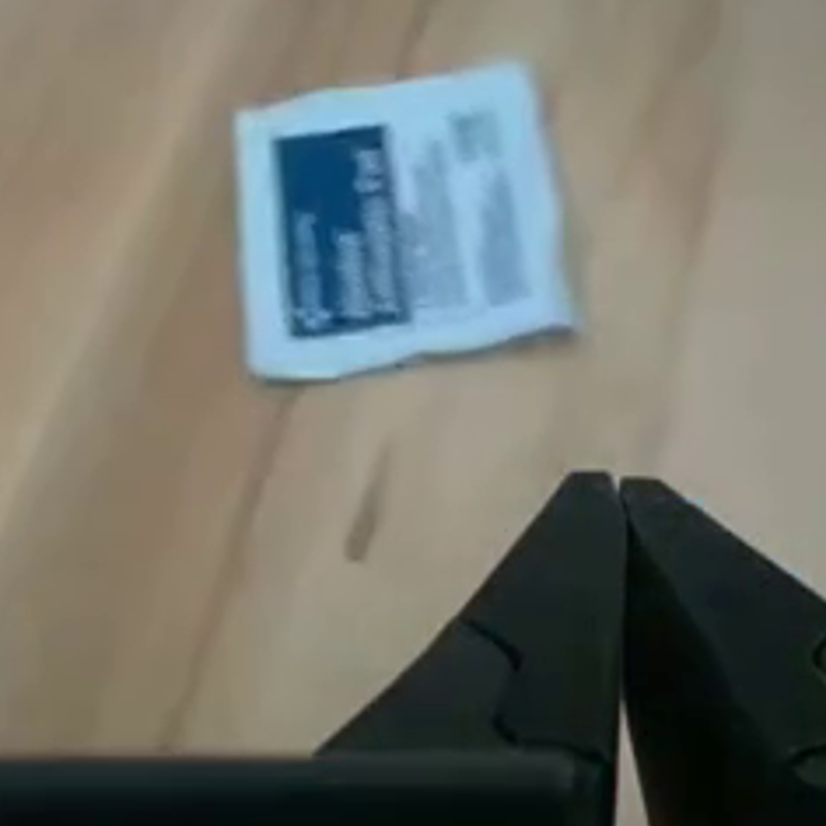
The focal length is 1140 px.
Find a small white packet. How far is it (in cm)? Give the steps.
Pixel: (393, 176)
Opposite edges: (241, 248), (556, 199)
Apparent span = √((556 − 241)² + (248 − 199)²) = 319 px
Real span ≈ 5.0 cm
Depth = focal length × real span ÷ apparent span = 1140 × 5.0 ÷ 319 = 17.9 cm
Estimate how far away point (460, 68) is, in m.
0.19
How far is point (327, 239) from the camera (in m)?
0.18
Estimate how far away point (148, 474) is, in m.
0.16
